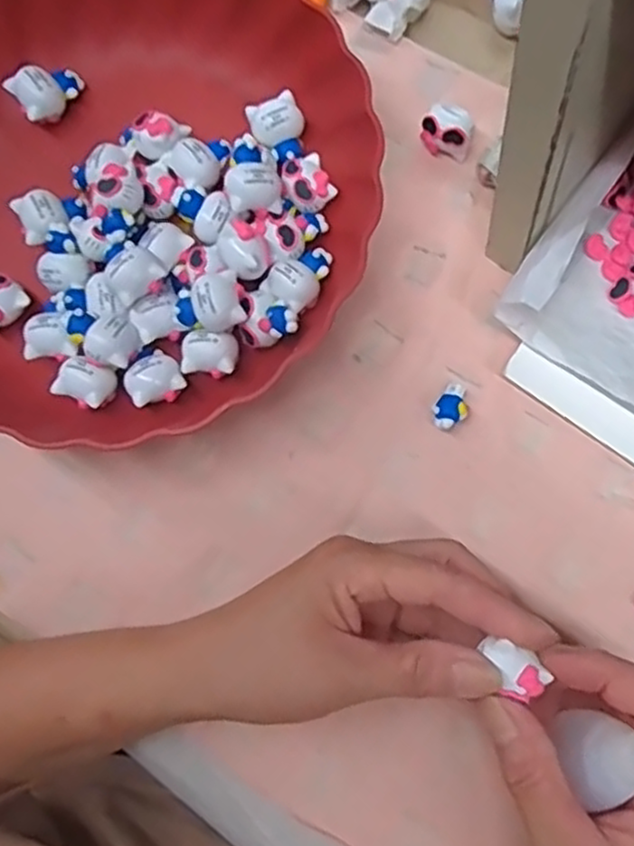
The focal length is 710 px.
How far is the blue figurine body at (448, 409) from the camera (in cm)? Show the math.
Opposite edges: (451, 381), (451, 430)
Actual span: about 2.3 cm
Apparent span = 430 - 381 = 49 px
Depth = focal length * actual span / apparent span = 710 * 2.3 / 49 = 33.3 cm
